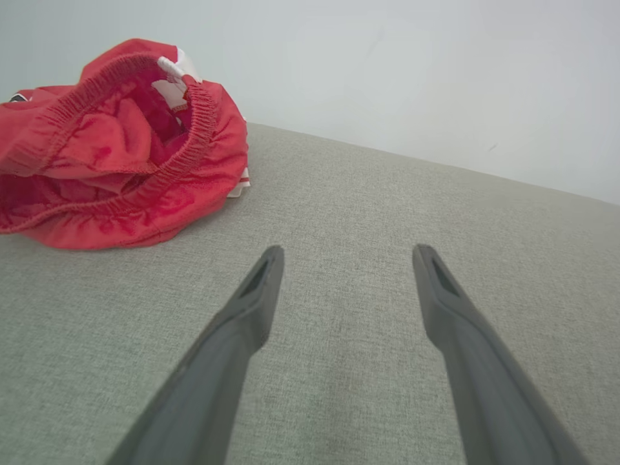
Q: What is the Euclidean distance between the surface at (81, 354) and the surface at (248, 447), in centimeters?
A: Around 11.1 cm.
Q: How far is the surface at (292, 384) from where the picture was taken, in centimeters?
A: Close to 18.1 cm.
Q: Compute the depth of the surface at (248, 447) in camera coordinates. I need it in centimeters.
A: The surface at (248, 447) sits about 15.9 cm away.
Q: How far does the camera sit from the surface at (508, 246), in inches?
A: That's 11.3 in.
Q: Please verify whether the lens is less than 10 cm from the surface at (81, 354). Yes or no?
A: no
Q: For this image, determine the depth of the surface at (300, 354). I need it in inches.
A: That's 7.6 in.
